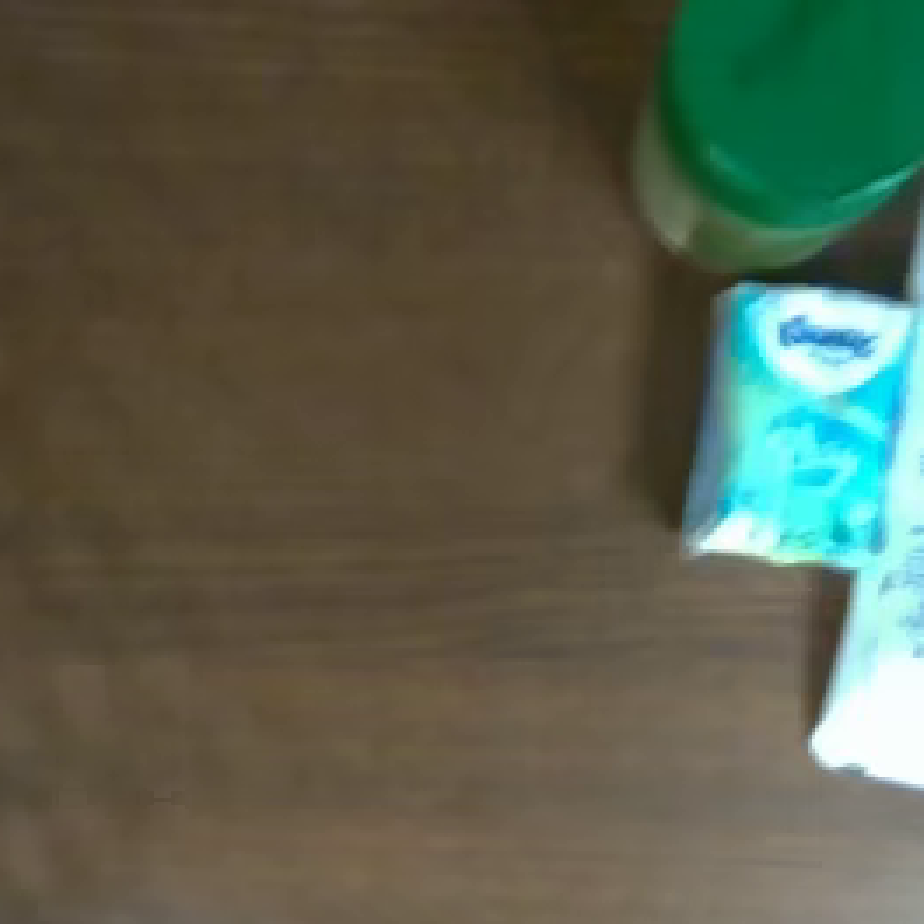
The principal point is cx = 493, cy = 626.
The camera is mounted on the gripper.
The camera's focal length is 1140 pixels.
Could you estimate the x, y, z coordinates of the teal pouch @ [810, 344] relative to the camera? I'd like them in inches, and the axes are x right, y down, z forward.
(3.4, -3.0, 12.0)
